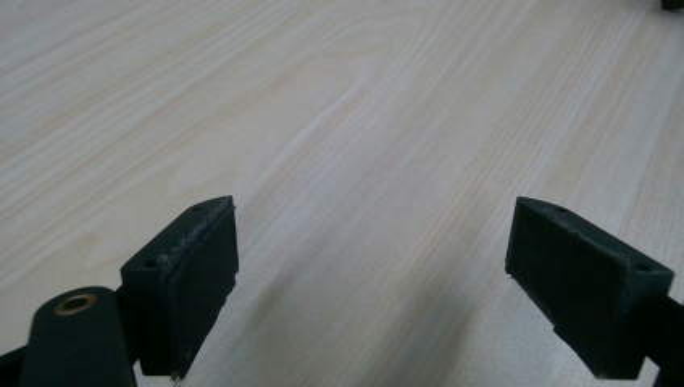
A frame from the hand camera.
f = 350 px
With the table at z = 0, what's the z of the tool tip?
1.8 cm
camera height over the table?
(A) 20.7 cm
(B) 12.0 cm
B
